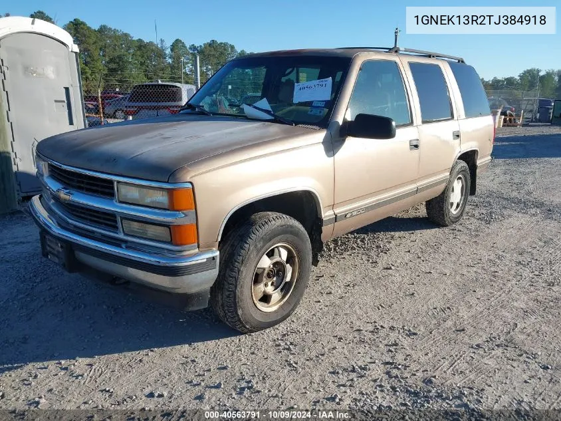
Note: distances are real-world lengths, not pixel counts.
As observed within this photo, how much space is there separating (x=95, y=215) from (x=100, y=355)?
36.7 inches

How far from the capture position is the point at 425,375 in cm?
282

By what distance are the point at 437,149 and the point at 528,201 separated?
10.6ft

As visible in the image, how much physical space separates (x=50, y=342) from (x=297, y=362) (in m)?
1.71

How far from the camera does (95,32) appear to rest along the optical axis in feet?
203

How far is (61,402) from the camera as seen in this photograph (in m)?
2.57

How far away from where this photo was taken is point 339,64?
3.92 meters

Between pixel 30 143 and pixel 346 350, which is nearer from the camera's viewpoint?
pixel 346 350

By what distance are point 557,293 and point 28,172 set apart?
695cm

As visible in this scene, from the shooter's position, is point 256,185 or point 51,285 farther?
point 51,285

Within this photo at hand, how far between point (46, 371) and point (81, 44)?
202 ft

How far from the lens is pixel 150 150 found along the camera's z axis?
2876 millimetres

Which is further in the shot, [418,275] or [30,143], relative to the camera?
[30,143]

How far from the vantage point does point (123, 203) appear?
9.10ft

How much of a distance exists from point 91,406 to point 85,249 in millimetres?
965

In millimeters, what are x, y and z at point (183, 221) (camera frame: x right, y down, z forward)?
(-553, 61, 2623)

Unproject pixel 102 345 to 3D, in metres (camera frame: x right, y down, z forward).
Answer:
(-1.22, 0.93, 3.15)

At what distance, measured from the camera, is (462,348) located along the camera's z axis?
3.12 meters

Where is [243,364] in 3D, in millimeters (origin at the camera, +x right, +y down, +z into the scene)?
(-237, 989, 2940)

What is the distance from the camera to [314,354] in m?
3.05

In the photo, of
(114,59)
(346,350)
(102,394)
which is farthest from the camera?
(114,59)

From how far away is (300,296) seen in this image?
11.6 feet

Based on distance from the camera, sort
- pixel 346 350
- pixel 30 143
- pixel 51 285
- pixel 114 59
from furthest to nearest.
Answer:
pixel 114 59
pixel 30 143
pixel 51 285
pixel 346 350
